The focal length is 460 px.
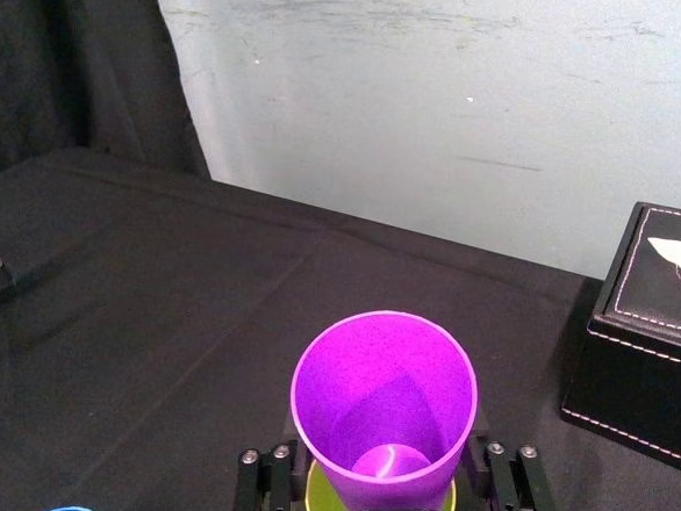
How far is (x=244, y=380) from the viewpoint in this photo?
35.2 centimetres

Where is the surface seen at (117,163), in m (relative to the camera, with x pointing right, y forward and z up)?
(-0.343, 0.718, 0.142)

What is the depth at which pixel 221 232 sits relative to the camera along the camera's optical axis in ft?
1.713

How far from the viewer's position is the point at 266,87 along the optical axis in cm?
84.1

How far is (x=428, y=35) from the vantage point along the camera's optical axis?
619 millimetres

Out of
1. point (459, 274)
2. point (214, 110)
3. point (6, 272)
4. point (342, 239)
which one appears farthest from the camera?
point (214, 110)

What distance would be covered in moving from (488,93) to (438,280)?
1.096 feet

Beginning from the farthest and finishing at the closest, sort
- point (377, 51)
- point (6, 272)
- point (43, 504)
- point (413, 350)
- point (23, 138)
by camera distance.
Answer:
1. point (23, 138)
2. point (377, 51)
3. point (6, 272)
4. point (43, 504)
5. point (413, 350)

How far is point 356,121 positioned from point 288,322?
47.3 centimetres

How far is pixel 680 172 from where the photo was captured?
53.0 cm

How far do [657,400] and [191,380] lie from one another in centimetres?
31.2

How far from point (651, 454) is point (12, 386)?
47.0 cm

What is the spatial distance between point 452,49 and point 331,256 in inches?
13.83

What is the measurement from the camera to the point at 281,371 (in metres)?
0.354

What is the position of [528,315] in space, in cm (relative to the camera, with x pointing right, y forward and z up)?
(15.2, 36.4, -4.9)

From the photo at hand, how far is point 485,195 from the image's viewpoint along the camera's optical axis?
0.706 meters

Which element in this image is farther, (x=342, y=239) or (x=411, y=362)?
(x=342, y=239)

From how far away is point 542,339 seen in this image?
34.3 centimetres

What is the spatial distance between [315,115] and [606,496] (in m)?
0.708

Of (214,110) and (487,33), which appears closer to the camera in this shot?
(487,33)

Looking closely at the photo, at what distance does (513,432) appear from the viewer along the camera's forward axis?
0.942ft

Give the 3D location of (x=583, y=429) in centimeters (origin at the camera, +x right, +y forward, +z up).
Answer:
(15.6, 28.2, -11.1)

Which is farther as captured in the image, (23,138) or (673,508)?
(23,138)
